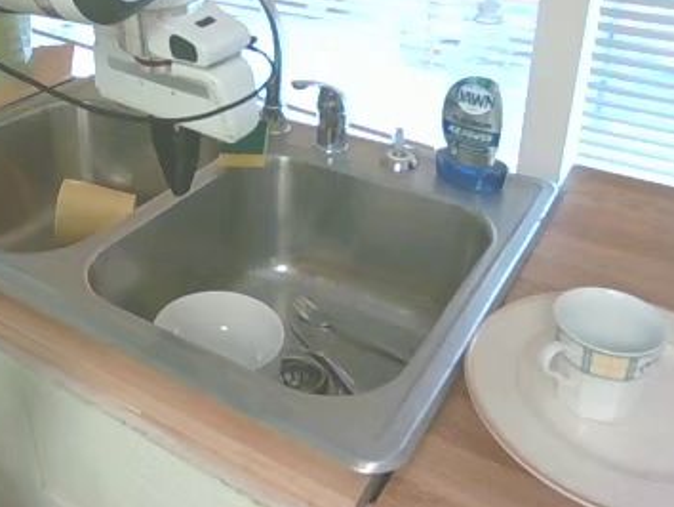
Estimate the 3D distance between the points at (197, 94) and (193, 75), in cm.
2.9
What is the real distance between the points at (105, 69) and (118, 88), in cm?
2.5
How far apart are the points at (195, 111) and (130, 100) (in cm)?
9.6
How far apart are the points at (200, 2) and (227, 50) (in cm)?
5.8
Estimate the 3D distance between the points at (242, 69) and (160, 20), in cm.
8.6
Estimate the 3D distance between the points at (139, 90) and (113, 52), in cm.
4.8
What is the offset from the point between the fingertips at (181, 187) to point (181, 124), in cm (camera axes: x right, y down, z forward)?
0.6, -6.6, -6.5
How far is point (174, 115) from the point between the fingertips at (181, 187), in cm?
10.7
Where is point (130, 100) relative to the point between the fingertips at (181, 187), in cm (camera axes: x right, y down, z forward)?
-5.0, -9.3, -3.6
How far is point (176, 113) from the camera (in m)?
0.733
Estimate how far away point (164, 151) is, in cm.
78.5
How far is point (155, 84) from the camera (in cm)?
73.7
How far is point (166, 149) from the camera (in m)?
0.782
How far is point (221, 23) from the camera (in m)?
0.687
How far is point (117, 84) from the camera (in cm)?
78.0
